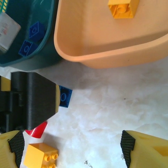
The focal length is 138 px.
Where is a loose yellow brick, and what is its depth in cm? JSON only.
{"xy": [40, 156], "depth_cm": 20.1}
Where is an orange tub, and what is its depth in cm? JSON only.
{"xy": [107, 45], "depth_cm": 21.6}
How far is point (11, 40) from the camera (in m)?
0.159
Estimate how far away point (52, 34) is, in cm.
21.5
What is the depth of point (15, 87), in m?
0.138
